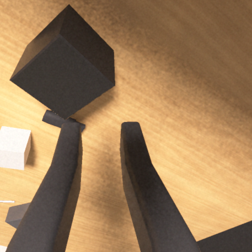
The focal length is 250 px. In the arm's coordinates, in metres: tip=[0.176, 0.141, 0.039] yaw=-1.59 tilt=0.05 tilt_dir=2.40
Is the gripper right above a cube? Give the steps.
Cube: pixel (11, 148)
Where the gripper would land: (103, 30)
Gap right in the image ~ -0.097 m
Gap up in the image ~ -0.119 m
Image right, in the arm's axes = (cos(yaw), sin(yaw)) = (cos(-1.59), sin(-1.59)) = (-0.019, -1.000)
Image up, in the arm's axes = (-sin(yaw), cos(yaw)) = (1.000, -0.019)
Move = gap right * image right + gap up * image up = -0.097 * (-0.019, -1.000) + (-0.119) * (1.000, -0.019) = (-0.117, 0.099) m
Goal = tip + move = (0.176, 0.141) + (-0.117, 0.099) = (0.059, 0.240) m
Length of the move = sqrt((-0.117)**2 + 0.099**2) = 0.153 m
Lined up (within 0.02 m)? 0.153 >= 0.02, so no
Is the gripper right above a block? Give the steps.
Block: pixel (66, 65)
Where the gripper would land: (103, 30)
Gap right in the image ~ -0.024 m
Gap up in the image ~ 0.001 m
Image right, in the arm's axes = (cos(yaw), sin(yaw)) = (cos(-1.59), sin(-1.59)) = (-0.019, -1.000)
Image up, in the arm's axes = (-sin(yaw), cos(yaw)) = (1.000, -0.019)
Move = gap right * image right + gap up * image up = -0.024 * (-0.019, -1.000) + 0.001 * (1.000, -0.019) = (0.001, 0.024) m
Goal = tip + move = (0.176, 0.141) + (0.001, 0.024) = (0.177, 0.165) m
Length of the move = sqrt(0.001**2 + 0.024**2) = 0.024 m
Lined up (within 0.02 m)? 0.024 >= 0.02, so no
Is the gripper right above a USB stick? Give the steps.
USB stick: pixel (58, 120)
Where the gripper would land: (103, 30)
Gap right in the image ~ -0.048 m
Gap up in the image ~ -0.095 m
Image right, in the arm's axes = (cos(yaw), sin(yaw)) = (cos(-1.59), sin(-1.59)) = (-0.019, -1.000)
Image up, in the arm's axes = (-sin(yaw), cos(yaw)) = (1.000, -0.019)
Move = gap right * image right + gap up * image up = -0.048 * (-0.019, -1.000) + (-0.095) * (1.000, -0.019) = (-0.094, 0.050) m
Goal = tip + move = (0.176, 0.141) + (-0.094, 0.050) = (0.082, 0.191) m
Length of the move = sqrt((-0.094)**2 + 0.050**2) = 0.106 m
Lined up (within 0.02 m)? 0.106 >= 0.02, so no
